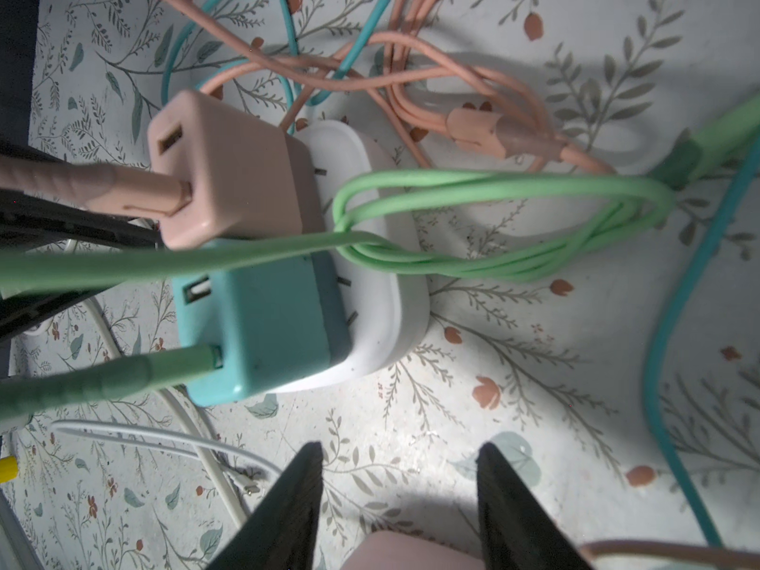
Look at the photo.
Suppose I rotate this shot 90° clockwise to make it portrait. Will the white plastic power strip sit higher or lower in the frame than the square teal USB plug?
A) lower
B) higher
A)
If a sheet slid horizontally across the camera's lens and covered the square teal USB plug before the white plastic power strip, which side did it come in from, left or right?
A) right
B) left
B)
